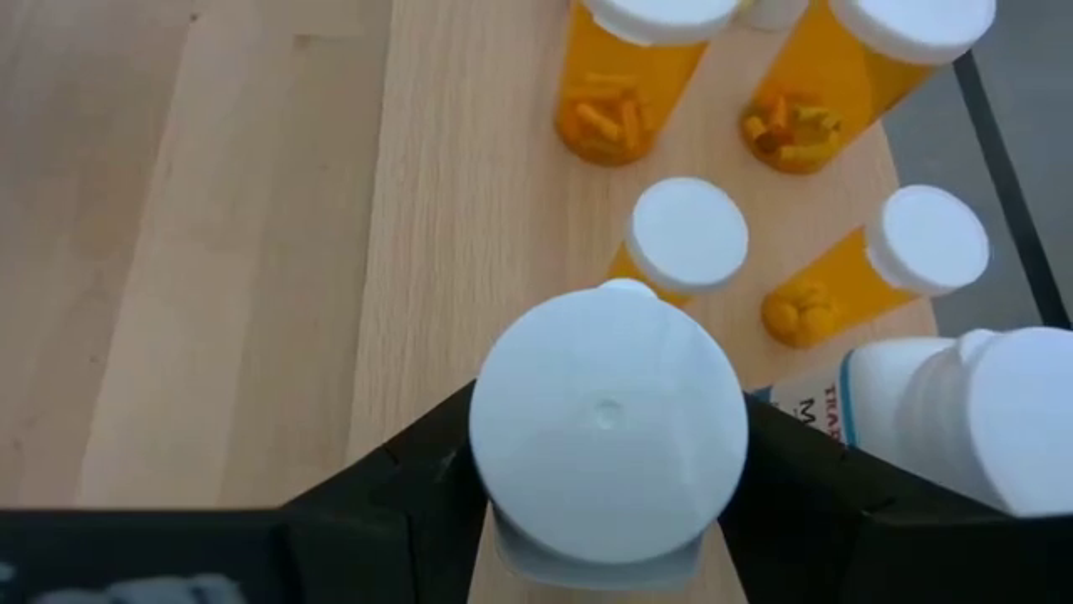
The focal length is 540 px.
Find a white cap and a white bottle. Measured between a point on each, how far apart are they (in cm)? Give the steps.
White cap: at (609, 430), depth ≈ 7.7 cm
White bottle: at (951, 405), depth ≈ 9.2 cm
Gap across the image ≈ 6.1 cm
Depth gap = 9.2 - 7.7 = 1.5 cm
Straight-line distance = √(gap across the image² + depth gap²) = √(6.1² + 1.5²) = 6.3 cm
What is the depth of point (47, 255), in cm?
20.8
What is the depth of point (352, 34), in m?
0.26
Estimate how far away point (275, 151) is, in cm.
23.3
